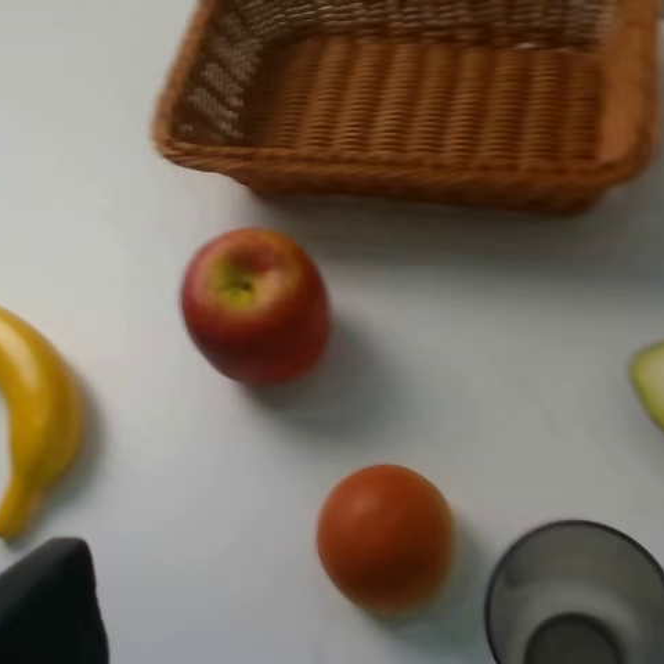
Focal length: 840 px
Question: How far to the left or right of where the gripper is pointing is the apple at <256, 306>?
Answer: left: 6.7 cm

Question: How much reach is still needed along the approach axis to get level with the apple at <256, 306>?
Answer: roughly 28.1 cm

